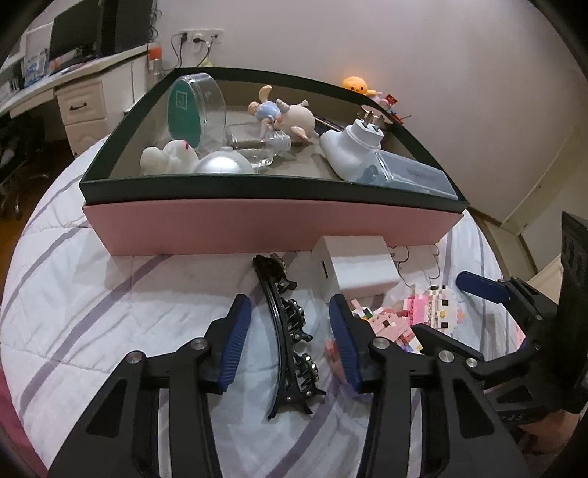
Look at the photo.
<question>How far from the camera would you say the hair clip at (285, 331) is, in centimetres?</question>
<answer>~10.9 centimetres.</answer>
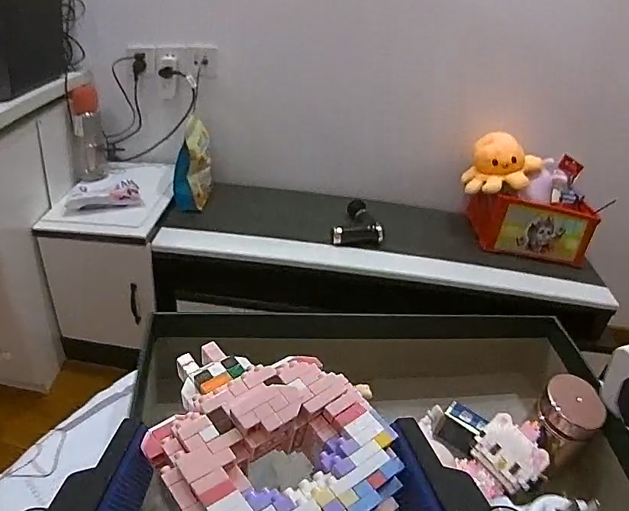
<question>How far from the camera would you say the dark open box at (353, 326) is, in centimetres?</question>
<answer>~28.4 centimetres.</answer>
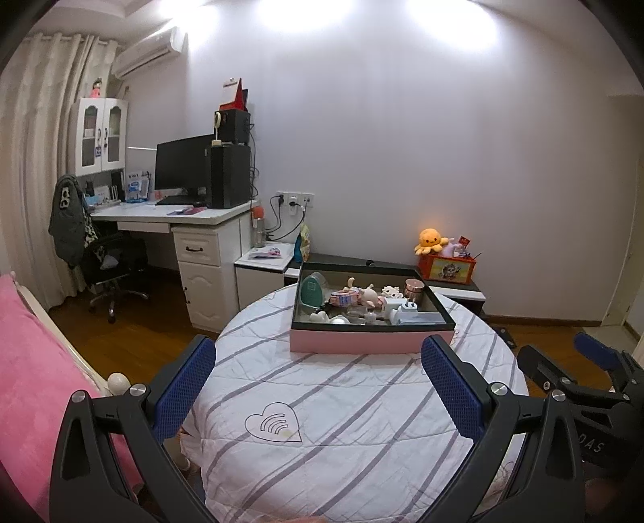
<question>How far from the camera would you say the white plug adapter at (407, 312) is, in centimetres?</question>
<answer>~39.1 centimetres.</answer>
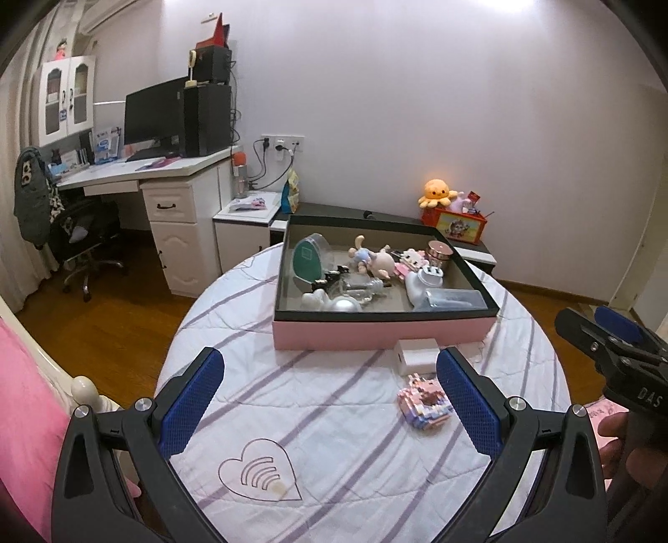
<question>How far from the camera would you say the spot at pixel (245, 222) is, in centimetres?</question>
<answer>~116.1 centimetres.</answer>
